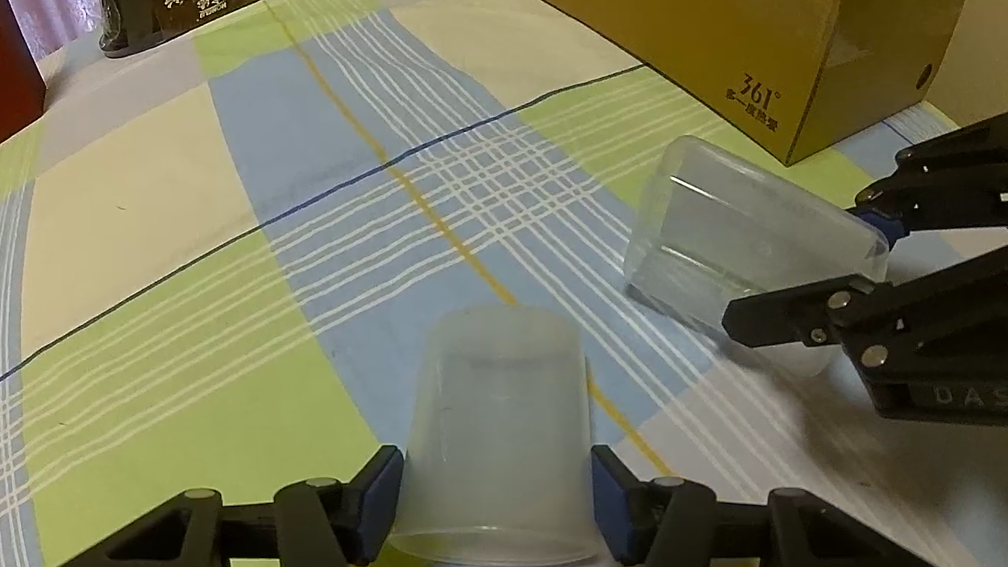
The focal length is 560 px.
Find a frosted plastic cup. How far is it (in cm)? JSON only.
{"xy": [499, 436], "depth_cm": 13.7}
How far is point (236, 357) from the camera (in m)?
0.200
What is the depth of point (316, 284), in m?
0.220
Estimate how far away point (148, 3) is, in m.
0.346
